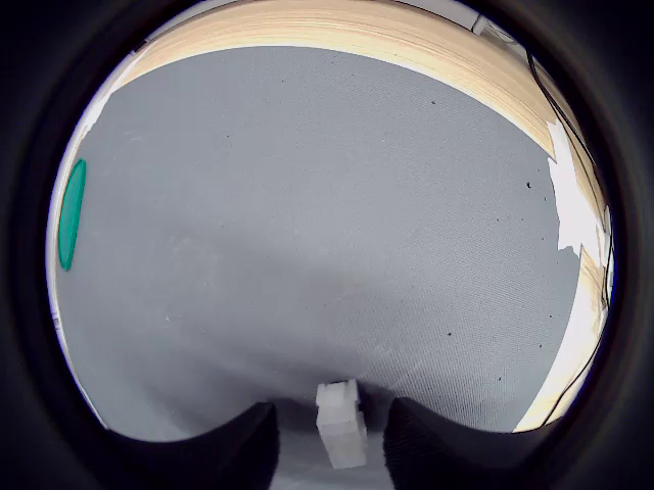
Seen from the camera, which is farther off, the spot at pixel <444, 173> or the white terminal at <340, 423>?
The spot at pixel <444, 173>
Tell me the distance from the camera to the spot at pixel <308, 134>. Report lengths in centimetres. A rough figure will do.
8 centimeters
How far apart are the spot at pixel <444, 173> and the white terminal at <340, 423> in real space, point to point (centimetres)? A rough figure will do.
8 centimeters
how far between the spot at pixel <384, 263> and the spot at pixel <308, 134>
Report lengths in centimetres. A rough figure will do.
5 centimeters
